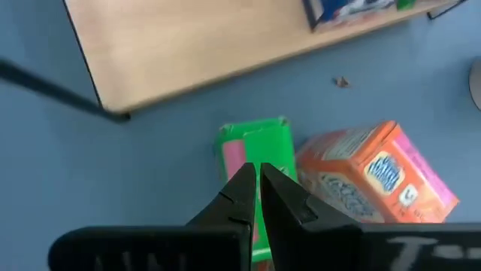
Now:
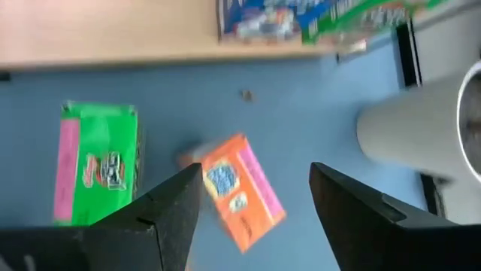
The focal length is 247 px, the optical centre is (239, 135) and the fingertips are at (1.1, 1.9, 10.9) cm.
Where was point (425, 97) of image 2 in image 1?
out of view
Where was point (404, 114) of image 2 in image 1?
out of view
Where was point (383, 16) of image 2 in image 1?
out of view
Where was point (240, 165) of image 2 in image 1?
[400, 154]
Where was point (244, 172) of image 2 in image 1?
[406, 161]
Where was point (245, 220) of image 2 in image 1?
[419, 213]
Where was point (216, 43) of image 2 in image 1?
[310, 33]
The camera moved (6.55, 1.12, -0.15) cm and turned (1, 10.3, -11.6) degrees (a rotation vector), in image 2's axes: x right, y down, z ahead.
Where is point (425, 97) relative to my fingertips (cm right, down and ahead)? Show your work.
Same point in image 1: out of view, so can't triangulate
Estimated depth ≈ 26.3 cm
Right of the camera ≈ 20.1 cm
Down from the camera ≈ -4.1 cm
Offset = (right, down, depth) - fingertips = (20.1, -4.1, 26.3) - (1.1, 1.9, 10.9) = (19.0, -6.0, 15.4) cm
Between the fingers? no
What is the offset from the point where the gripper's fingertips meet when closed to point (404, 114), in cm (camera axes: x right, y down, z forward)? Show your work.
Same point in image 1: out of view, so can't triangulate
Estimated depth ≈ 28.2 cm
Right of the camera ≈ 19.1 cm
Down from the camera ≈ -2.5 cm
Offset = (right, down, depth) - fingertips = (19.1, -2.5, 28.2) - (1.1, 1.9, 10.9) = (18.0, -4.4, 17.3) cm
Between the fingers? no
